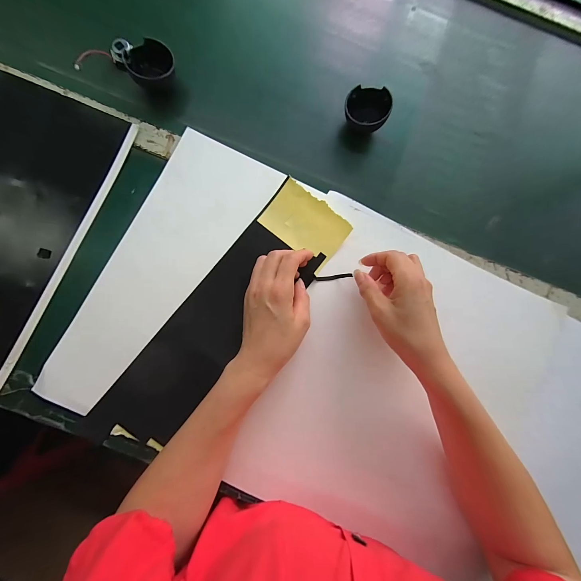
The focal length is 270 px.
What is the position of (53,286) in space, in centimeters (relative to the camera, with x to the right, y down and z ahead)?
(-28.6, -0.5, 32.3)

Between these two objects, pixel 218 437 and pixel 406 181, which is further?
pixel 406 181

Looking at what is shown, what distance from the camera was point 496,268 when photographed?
366mm

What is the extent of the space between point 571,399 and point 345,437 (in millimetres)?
301

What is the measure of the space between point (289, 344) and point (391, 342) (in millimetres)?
105

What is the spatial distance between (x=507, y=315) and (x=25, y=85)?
0.720m

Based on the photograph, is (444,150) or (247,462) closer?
(247,462)

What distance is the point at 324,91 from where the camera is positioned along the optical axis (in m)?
0.390

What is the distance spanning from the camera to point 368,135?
1.298 feet

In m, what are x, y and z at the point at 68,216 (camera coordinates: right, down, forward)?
(-0.279, -0.094, 0.338)

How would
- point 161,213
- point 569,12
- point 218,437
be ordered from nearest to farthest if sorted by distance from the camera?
point 218,437, point 161,213, point 569,12

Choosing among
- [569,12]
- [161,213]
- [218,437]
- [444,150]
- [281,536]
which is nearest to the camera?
[281,536]

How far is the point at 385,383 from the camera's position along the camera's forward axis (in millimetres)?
344

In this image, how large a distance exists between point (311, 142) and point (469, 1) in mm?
363

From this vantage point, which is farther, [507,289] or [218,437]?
[507,289]

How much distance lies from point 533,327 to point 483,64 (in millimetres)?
410

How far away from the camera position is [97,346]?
1.035 ft

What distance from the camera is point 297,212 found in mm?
348

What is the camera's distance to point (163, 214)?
1.162 feet

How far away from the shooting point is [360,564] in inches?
8.45

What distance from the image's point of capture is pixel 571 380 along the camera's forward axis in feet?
1.160

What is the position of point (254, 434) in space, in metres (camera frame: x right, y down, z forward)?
(-0.044, 0.174, 0.324)

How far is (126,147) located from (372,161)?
1.111 ft
